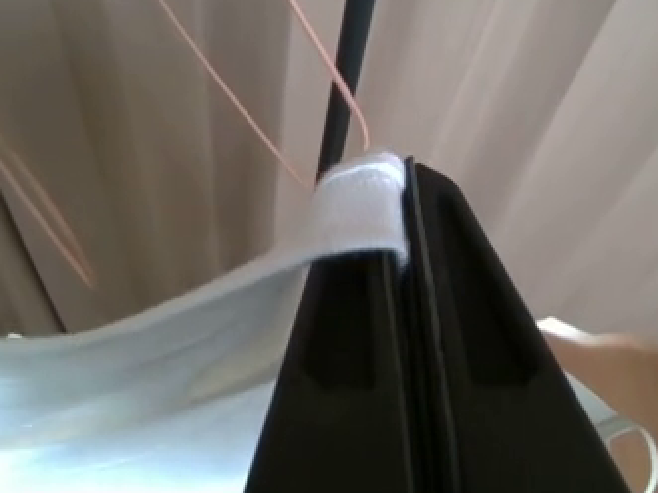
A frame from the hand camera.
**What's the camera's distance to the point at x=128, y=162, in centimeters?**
91.1 cm

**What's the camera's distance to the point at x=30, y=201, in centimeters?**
93.2 cm

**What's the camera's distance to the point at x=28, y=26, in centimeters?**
73.1 cm

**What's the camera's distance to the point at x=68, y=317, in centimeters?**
122.9 cm

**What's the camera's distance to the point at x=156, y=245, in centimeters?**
107.0 cm

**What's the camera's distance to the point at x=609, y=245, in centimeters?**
118.4 cm

